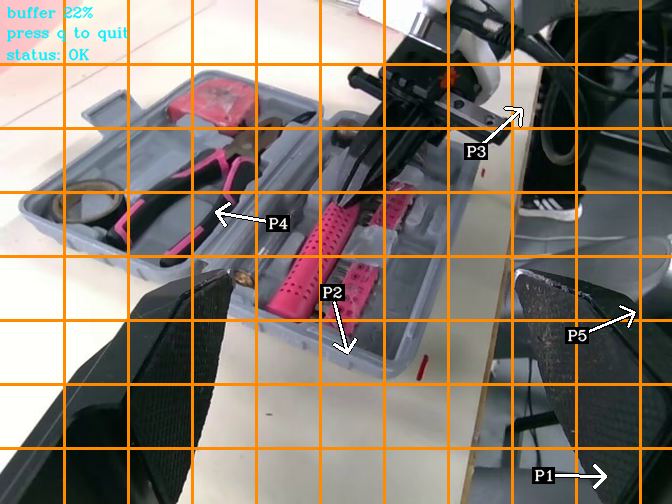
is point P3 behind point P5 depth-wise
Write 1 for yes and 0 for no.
1
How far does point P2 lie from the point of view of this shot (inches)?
7.8 inches
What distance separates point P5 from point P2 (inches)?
5.6 inches
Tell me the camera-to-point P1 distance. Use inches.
2.7 inches
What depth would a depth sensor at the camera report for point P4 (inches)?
10.1 inches
